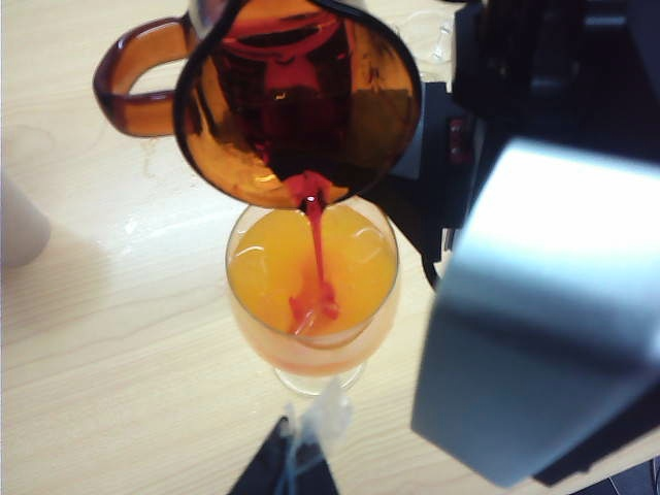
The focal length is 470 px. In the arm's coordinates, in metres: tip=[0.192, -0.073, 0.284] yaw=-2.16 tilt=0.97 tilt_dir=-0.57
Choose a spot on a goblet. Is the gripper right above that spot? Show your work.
Goblet: at (312, 285)
Going straight down, the gripper lands at: (334, 470)
Error right in the image ≈ -0.004 m
Error up in the image ≈ 0.062 m
Image right, in the arm's axes = (cos(yaw), sin(yaw)) = (cos(-2.16), sin(-2.16)) = (-0.556, -0.831)
Image up, in the arm's axes = (-sin(yaw), cos(yaw)) = (0.831, -0.556)
Move = error right · image right + error up · image up = -0.004 · (-0.556, -0.831) + 0.062 · (0.831, -0.556) = (0.054, -0.031) m
Target = tip + move = (0.192, -0.073) + (0.054, -0.031) = (0.246, -0.104) m
Length of the move = √(0.054² + (-0.031)²) = 0.062 m
Lined up (within 0.02 m)? 0.062 ≥ 0.02, so no
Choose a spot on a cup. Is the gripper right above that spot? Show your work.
Cup: at (297, 103)
Going straight down, the gripper lands at: (334, 470)
Error right in the image ≈ -0.003 m
Error up in the image ≈ 0.081 m
Image right, in the arm's axes = (cos(yaw), sin(yaw)) = (cos(-2.16), sin(-2.16)) = (-0.556, -0.831)
Image up, in the arm's axes = (-sin(yaw), cos(yaw)) = (0.831, -0.556)
Move = error right · image right + error up · image up = -0.003 · (-0.556, -0.831) + 0.081 · (0.831, -0.556) = (0.069, -0.043) m
Target = tip + move = (0.192, -0.073) + (0.069, -0.043) = (0.261, -0.116) m
Length of the move = √(0.069² + (-0.043)²) = 0.081 m
Lined up (within 0.02 m)? 0.081 ≥ 0.02, so no
